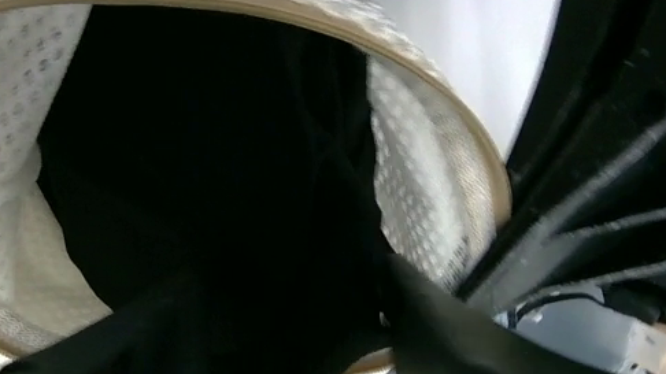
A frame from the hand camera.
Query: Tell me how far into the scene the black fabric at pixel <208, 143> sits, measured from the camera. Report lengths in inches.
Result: 5.0in
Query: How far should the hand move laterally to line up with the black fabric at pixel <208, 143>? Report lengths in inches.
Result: Left: 0.8in
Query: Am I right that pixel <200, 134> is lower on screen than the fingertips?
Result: No
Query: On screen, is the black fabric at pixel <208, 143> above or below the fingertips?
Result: Above
